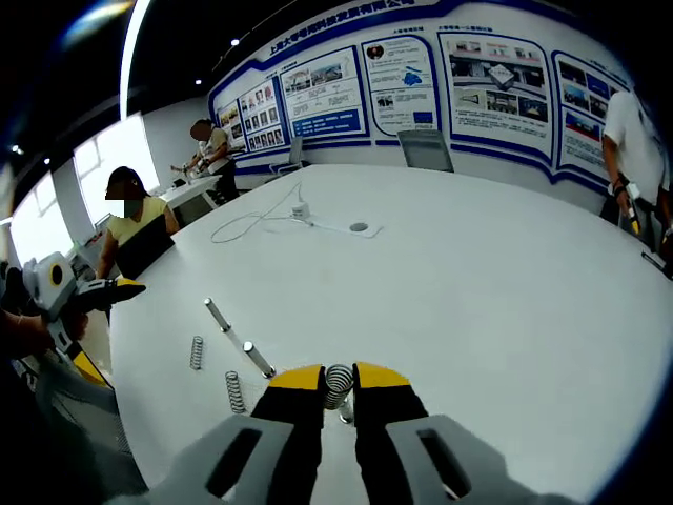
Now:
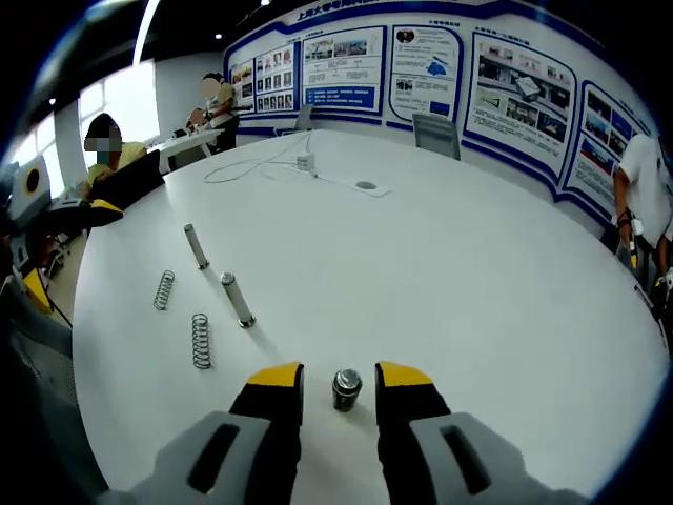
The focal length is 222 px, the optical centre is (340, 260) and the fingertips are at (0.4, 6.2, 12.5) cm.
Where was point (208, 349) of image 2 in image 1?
[241, 398]
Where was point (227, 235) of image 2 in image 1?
[241, 297]
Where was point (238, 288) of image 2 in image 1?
[257, 352]
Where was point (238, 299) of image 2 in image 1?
[259, 359]
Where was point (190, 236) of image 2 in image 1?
[211, 307]
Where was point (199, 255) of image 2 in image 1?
[221, 320]
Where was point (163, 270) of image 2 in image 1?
[192, 336]
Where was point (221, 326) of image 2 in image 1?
[249, 379]
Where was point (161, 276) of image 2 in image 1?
[192, 341]
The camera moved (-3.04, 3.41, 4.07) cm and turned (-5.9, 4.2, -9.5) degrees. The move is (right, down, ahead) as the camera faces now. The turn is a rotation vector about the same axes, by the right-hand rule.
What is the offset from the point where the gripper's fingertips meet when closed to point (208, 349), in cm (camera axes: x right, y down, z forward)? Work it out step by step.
Same point in image 1: (241, 398)
Lens distortion: too large to triangulate
Depth: about 15.8 cm
Right of the camera: about -11.5 cm
Down from the camera: about 7.8 cm
From the fingertips = (right, down, depth) - fingertips = (-11.5, 7.8, 15.8) - (0.4, 6.2, 12.5) = (-11.9, 1.6, 3.3) cm
If I closed now, would that point be between the fingertips? no
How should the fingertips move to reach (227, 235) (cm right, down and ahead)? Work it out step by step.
Same point in image 1: (241, 297)
Lens distortion: too large to triangulate
Depth: about 28.8 cm
Right of the camera: about -16.2 cm
Down from the camera: about -3.6 cm
From the fingertips = (right, down, depth) - fingertips = (-16.2, -3.6, 28.8) - (0.4, 6.2, 12.5) = (-16.6, -9.8, 16.3) cm
If I closed now, would that point be between the fingertips? no
